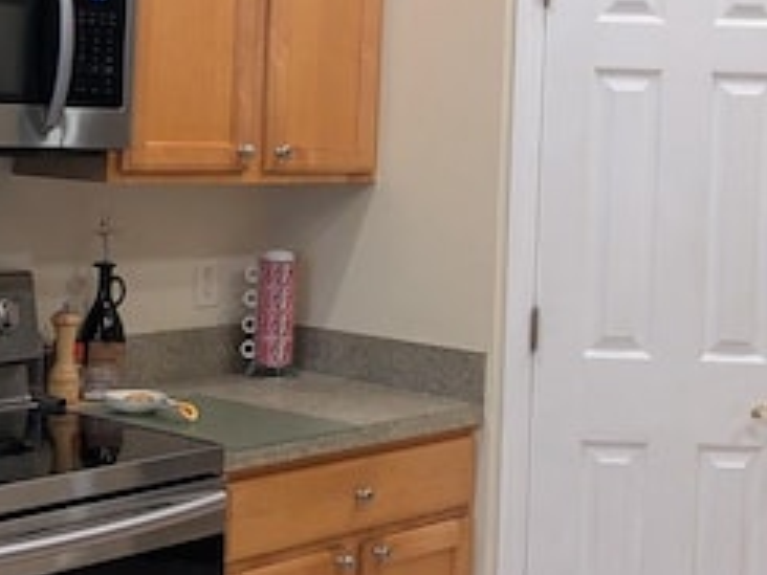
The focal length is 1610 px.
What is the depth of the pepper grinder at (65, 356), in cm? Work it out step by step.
Edges: (66, 307), (65, 404)
Physical span ≈ 19.0 cm
Apparent span = √((66 − 65)² + (404 − 307)²) = 97 px
Depth = focal length × physical span ÷ apparent span = 1610 × 19.0 ÷ 97 = 315.4 cm
